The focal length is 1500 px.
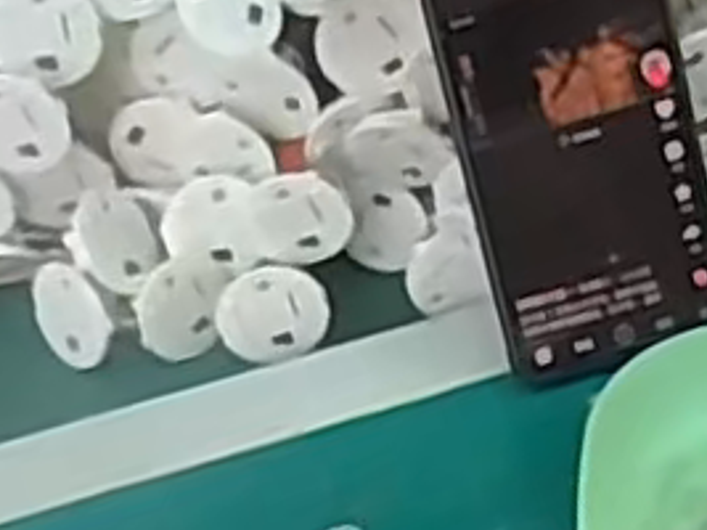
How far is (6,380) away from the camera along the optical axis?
0.564 metres

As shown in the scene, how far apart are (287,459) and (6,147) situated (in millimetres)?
149

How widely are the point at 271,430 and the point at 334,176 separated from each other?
0.097 m

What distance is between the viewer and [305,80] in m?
0.547

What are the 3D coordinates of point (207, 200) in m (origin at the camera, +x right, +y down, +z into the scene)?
(-0.051, -0.023, 0.552)

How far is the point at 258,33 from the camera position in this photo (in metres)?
0.539

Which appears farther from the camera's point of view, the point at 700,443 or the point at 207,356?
the point at 207,356

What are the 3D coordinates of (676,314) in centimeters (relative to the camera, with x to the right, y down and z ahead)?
(10.7, 1.6, 49.1)

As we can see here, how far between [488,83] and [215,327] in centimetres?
13.6

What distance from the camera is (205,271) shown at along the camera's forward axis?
21.74 inches

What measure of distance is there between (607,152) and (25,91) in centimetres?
19.8

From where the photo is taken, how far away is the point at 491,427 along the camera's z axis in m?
0.478

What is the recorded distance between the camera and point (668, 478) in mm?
452

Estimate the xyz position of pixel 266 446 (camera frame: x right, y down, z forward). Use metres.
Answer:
(-0.029, 0.060, 0.504)

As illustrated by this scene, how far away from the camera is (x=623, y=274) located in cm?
48.7

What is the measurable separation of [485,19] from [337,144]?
0.296 feet

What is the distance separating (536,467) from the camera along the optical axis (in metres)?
0.462

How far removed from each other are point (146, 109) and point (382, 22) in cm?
9.6

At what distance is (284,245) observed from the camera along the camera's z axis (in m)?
0.542
